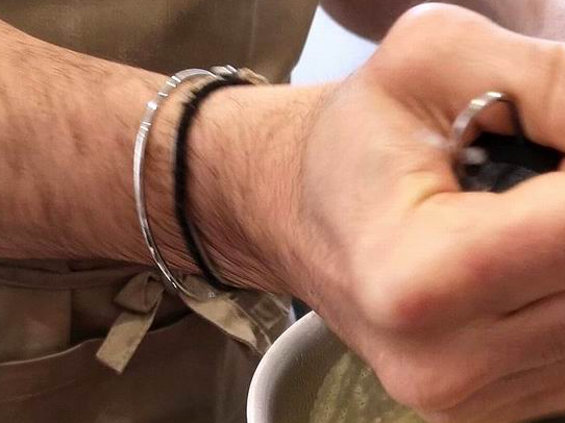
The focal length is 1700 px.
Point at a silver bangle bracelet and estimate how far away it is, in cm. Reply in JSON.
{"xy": [141, 174], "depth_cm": 55.4}
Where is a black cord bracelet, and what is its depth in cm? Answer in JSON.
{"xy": [186, 175], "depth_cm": 55.2}
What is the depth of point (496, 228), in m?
0.444
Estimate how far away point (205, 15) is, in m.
0.688
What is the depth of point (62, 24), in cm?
65.9
